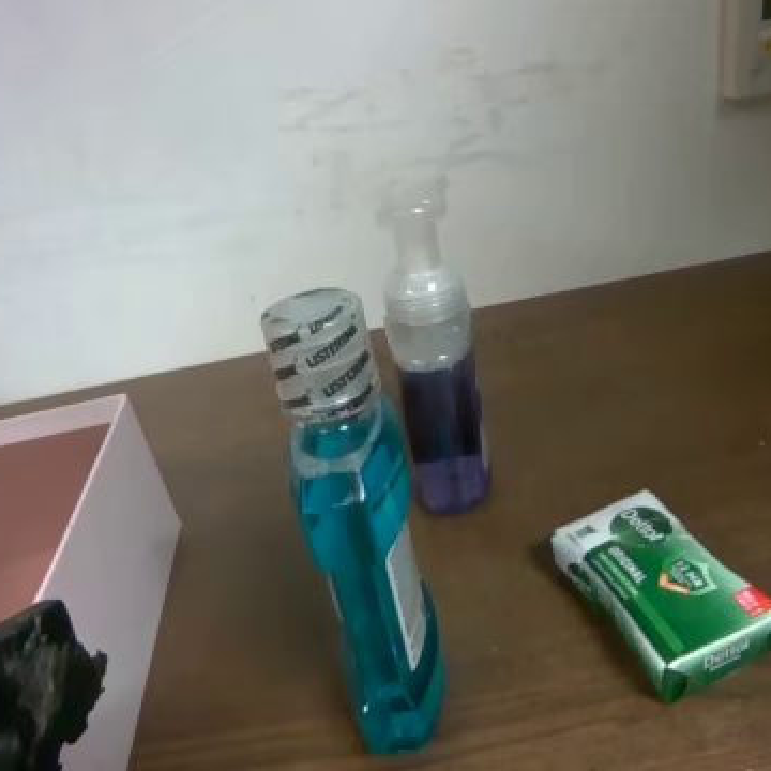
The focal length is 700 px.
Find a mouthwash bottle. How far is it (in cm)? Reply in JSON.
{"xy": [352, 480], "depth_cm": 21.2}
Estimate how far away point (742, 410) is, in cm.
43.0
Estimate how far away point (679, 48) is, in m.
0.535
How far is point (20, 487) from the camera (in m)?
0.390
